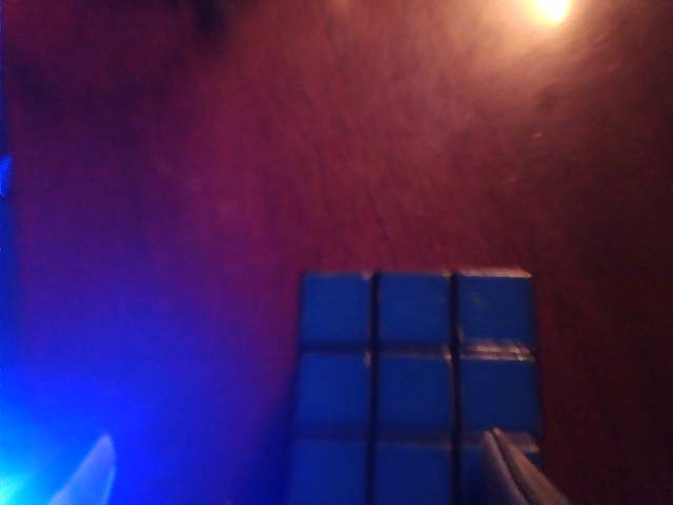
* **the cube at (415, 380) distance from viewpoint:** 0.112 meters
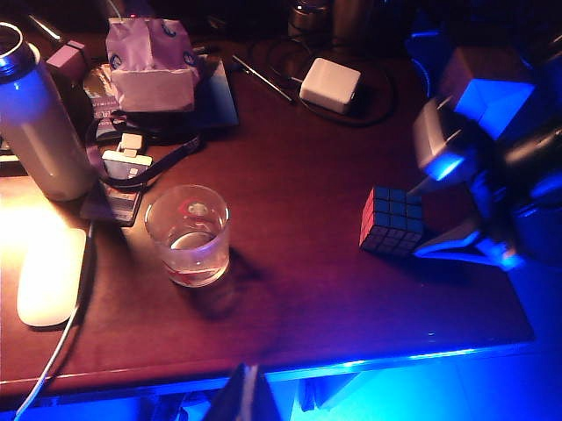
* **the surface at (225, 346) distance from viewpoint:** 0.415 meters
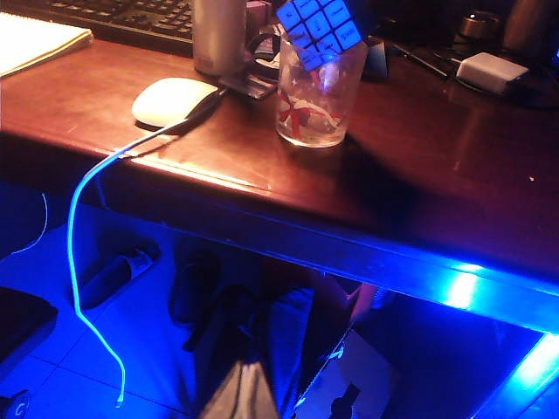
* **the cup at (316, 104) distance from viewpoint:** 0.363 meters
